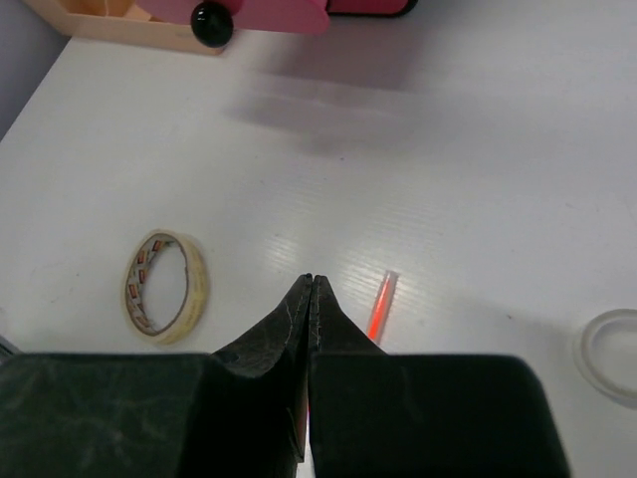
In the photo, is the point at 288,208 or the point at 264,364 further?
the point at 288,208

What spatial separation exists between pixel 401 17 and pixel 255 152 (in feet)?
0.648

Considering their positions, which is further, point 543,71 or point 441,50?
point 441,50

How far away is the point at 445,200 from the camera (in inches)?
11.88

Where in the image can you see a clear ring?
[612, 353]

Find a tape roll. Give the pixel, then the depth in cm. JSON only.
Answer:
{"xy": [164, 287], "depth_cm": 35.7}

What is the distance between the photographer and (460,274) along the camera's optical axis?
279 millimetres

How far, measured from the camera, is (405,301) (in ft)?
0.932

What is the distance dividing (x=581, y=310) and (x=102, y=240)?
43.0 centimetres

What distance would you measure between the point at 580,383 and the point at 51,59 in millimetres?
769

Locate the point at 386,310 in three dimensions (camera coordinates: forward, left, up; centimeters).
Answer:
(28.5, -4.4, -5.3)

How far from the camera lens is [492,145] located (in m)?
0.306

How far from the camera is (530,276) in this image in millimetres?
264

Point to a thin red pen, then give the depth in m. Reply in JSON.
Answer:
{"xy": [378, 304], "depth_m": 0.288}

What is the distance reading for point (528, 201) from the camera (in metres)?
0.282

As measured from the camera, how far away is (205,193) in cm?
38.2

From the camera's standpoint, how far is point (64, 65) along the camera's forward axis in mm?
558

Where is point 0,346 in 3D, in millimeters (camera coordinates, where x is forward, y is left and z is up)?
(395, 333, -111)

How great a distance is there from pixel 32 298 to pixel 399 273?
0.385 metres
